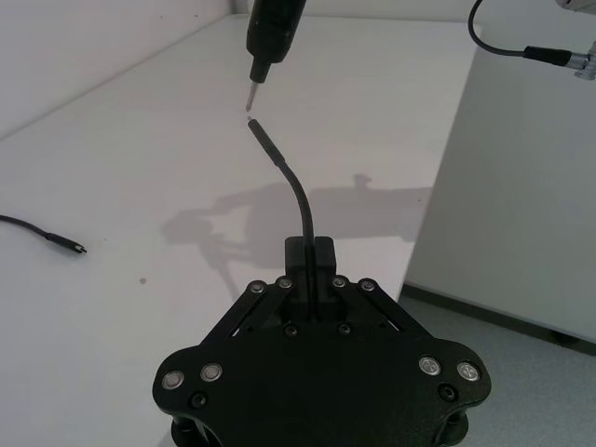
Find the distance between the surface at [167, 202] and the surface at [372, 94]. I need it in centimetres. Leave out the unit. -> 26.7
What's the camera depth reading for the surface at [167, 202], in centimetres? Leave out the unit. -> 33.6
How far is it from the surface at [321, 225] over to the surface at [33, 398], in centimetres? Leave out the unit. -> 21.4
